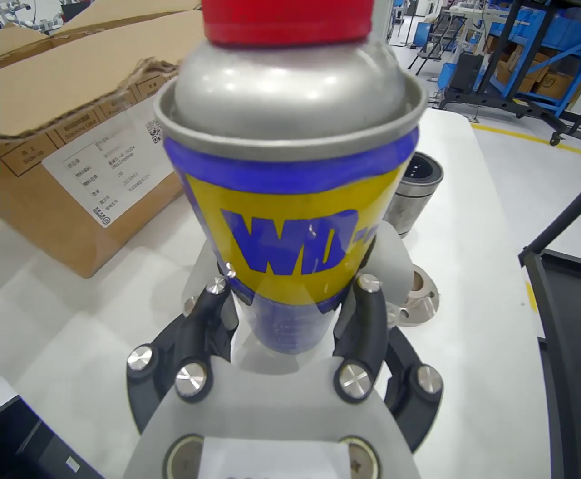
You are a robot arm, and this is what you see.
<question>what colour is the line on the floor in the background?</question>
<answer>the line on the floor is yellow.</answer>
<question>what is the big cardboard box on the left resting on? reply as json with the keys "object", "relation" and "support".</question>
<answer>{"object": "cardboard box", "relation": "on", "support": "white table"}</answer>
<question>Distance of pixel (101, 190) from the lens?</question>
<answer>18.2 cm</answer>
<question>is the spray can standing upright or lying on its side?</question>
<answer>it's standing upright.</answer>
